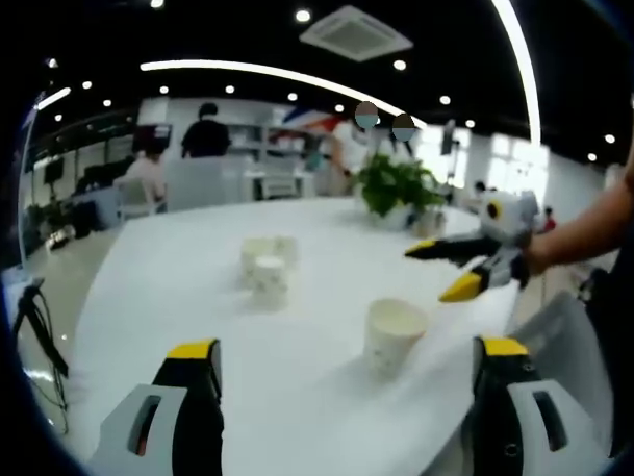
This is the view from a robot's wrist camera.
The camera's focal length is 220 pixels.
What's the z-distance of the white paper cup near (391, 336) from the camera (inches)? I'd say 8.2 in.
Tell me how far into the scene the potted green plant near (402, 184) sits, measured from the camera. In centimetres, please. About 77.0 cm.
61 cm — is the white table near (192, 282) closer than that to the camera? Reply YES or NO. YES.
